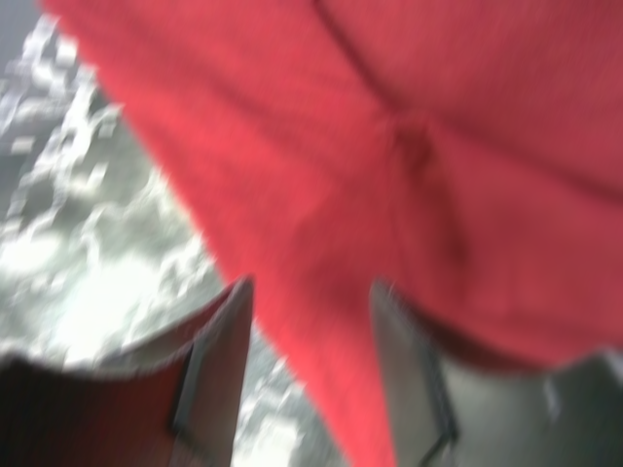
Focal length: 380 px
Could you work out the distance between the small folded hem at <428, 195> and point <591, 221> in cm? 6.2cm
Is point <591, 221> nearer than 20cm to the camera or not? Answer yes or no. Yes
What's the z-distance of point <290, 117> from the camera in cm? 17.5cm
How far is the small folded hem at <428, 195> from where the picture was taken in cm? 16.3cm
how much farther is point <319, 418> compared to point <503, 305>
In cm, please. 4.7cm
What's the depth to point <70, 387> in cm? 4.3cm
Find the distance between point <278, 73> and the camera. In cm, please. 17.3cm
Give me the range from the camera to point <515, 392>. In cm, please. 4.5cm
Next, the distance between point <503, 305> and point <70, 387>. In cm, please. 16.0cm
